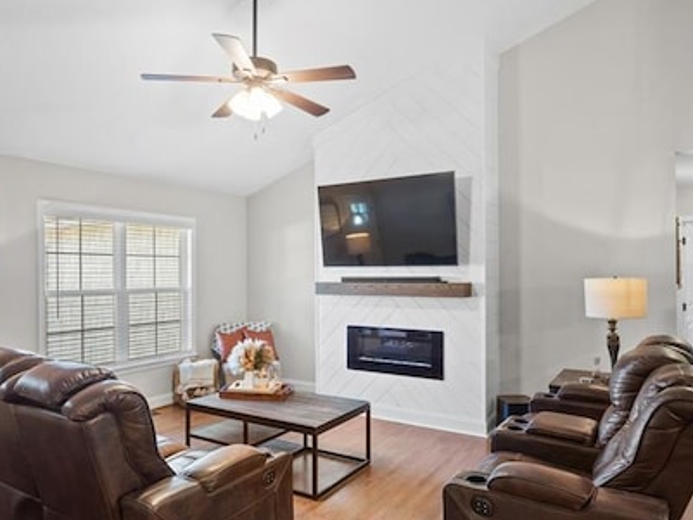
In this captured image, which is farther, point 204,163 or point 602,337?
point 204,163

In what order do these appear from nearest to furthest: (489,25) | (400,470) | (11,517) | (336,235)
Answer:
1. (11,517)
2. (400,470)
3. (489,25)
4. (336,235)

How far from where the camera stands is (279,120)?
5.00 meters

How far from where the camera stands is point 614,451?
6.56 feet

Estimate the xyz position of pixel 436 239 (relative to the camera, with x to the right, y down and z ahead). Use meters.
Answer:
(0.82, -0.18, 4.51)

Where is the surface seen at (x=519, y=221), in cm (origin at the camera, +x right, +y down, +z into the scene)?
(164, -35, 471)

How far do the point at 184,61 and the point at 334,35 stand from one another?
44.9 inches

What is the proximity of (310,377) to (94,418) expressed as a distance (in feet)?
14.4

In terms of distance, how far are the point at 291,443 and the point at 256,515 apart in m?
2.00

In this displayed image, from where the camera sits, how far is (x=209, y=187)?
5.96 metres

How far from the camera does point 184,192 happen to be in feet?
19.0

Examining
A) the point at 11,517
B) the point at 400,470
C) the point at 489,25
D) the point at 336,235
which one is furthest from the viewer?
the point at 336,235

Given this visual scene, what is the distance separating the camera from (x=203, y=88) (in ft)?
13.8

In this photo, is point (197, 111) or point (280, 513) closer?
point (280, 513)

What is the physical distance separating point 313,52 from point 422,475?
3.32 m

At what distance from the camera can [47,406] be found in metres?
1.82

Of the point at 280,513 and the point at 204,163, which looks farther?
the point at 204,163

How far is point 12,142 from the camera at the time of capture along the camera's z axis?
4.17 m

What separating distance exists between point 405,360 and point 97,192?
3331 millimetres

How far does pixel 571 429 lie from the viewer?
2568mm

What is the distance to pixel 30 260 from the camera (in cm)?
445

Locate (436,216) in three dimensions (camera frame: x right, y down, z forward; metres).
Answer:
(0.81, -0.38, 4.47)

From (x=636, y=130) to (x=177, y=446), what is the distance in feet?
14.0
